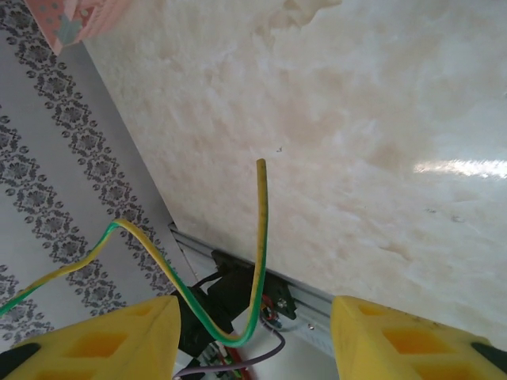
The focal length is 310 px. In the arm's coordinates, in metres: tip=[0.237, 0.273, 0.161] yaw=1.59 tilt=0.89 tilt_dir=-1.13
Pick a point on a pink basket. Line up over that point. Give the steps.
Pink basket: pixel (66, 21)
Where the gripper would land: (464, 129)
Error right in the picture: about -0.352 m
Error up in the picture: about -0.002 m
Picture right, in the arm's axes = (cos(yaw), sin(yaw)) = (cos(1.59), sin(1.59)) = (-0.019, 1.000)
Picture up, in the arm's axes = (-sin(yaw), cos(yaw)) = (-1.000, -0.019)
Move = error right * picture right + error up * picture up = -0.352 * (-0.019, 1.000) + (-0.002) * (-1.000, -0.019) = (0.009, -0.352) m
Target = tip + move = (0.237, 0.273) + (0.009, -0.352) = (0.246, -0.079) m
Length of the move = sqrt(0.009^2 + (-0.352)^2) = 0.352 m
Already lined up (within 0.02 m)? 0.352 >= 0.02, so no
